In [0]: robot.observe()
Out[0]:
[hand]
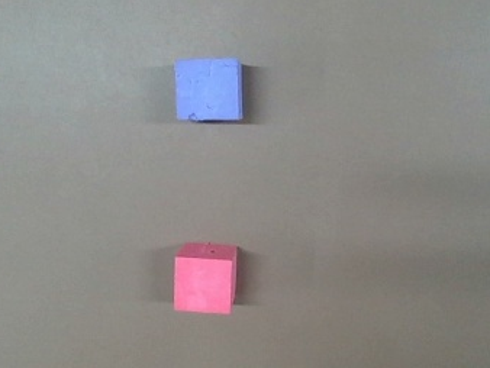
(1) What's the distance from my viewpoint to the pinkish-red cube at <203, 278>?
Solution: Close to 583 mm.
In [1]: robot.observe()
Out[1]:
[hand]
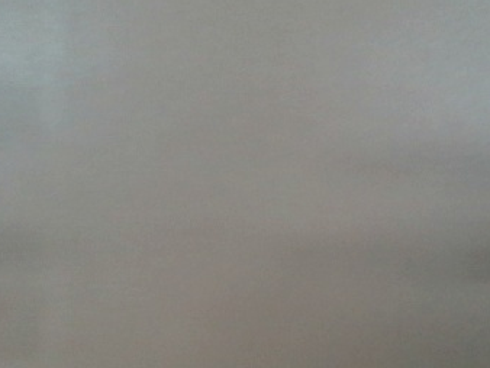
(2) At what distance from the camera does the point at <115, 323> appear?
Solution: Depth: 535 mm.
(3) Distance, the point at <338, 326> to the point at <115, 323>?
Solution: Close to 215 mm.
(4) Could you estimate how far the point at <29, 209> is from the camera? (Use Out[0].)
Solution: Maybe 646 mm.
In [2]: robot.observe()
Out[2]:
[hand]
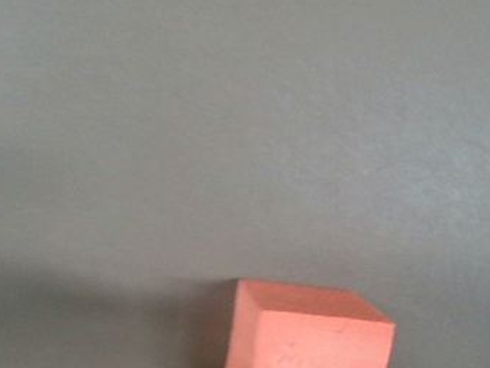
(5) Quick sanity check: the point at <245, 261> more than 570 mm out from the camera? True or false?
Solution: false
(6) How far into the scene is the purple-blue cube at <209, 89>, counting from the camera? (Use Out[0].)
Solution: About 557 mm.
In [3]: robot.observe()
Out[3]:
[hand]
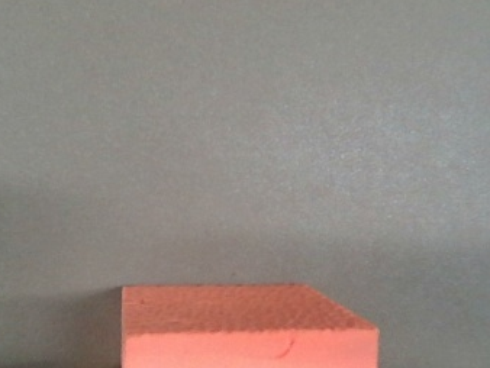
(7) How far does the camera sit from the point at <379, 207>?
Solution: The camera is 188 mm from the point at <379, 207>.
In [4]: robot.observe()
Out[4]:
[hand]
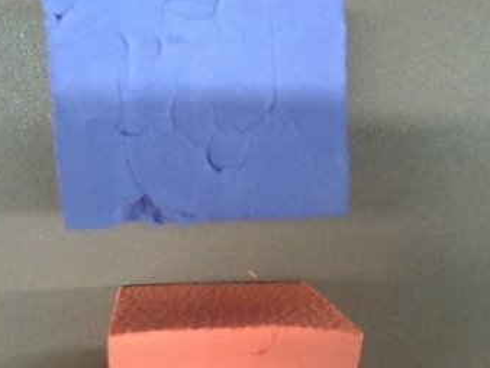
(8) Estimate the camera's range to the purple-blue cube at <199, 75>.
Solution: Around 117 mm.
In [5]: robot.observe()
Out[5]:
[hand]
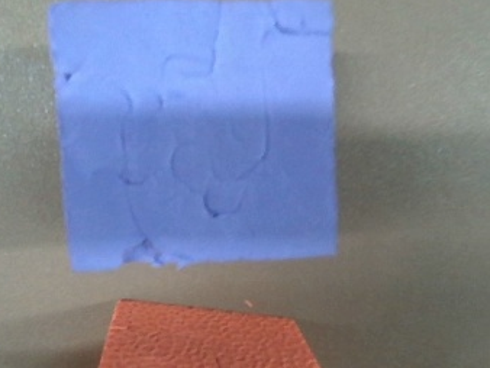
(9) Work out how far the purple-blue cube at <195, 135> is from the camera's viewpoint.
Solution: 125 mm or so.
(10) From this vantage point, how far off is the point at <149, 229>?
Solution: Around 126 mm.
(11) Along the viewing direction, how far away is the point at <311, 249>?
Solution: I'd estimate 131 mm.
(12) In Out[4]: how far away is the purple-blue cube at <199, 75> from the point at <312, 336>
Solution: Looks like 64 mm.
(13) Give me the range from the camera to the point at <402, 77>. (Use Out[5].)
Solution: About 191 mm.
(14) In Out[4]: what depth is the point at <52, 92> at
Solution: I'd estimate 113 mm.
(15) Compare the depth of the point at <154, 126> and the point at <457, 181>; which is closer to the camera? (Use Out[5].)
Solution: The point at <154, 126>, by the look of it.
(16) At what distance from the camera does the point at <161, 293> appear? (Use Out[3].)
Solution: Its depth is about 162 mm.
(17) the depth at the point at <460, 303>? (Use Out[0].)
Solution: Somewhere near 626 mm.
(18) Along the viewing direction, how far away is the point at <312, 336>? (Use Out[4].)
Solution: It's roughly 129 mm from the lens.
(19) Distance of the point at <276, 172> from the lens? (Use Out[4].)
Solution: About 120 mm from the camera.
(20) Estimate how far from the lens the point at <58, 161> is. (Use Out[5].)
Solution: The depth is 179 mm.
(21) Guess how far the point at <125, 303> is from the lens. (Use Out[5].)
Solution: About 182 mm.
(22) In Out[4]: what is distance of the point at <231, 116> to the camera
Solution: 118 mm, roughly.
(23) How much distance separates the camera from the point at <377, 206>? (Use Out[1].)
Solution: Approximately 525 mm.
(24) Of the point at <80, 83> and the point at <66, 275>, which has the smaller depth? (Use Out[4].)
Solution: The point at <80, 83>, by the look of it.
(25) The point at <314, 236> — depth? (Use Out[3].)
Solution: 184 mm from the camera.
